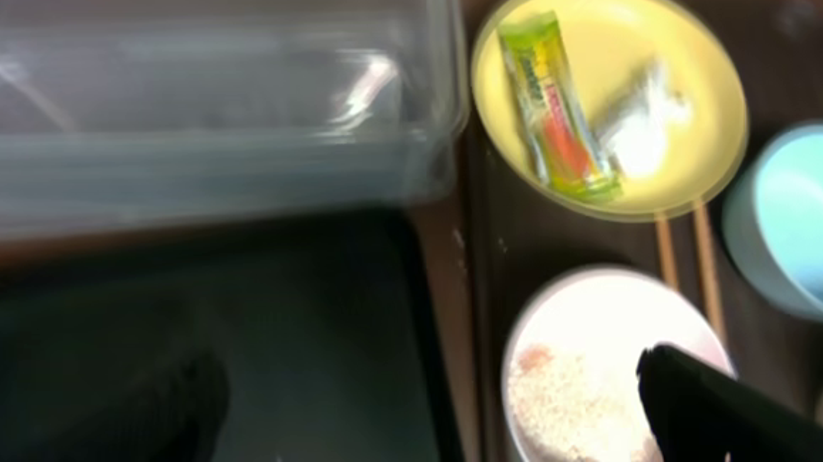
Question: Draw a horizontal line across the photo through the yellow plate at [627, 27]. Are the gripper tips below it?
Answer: yes

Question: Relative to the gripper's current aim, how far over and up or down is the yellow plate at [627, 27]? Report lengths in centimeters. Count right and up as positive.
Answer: +14.8, +4.2

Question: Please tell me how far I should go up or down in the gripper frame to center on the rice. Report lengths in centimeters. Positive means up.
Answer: -14.8

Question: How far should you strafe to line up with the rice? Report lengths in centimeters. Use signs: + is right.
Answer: +8.5

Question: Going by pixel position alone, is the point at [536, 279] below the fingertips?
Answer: no

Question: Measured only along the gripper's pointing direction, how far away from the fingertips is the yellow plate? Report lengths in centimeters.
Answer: 29.8

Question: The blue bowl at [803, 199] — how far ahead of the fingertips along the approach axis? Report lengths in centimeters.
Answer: 21.3

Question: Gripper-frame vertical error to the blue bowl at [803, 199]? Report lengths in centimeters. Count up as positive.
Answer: -6.1

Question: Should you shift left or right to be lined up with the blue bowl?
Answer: right

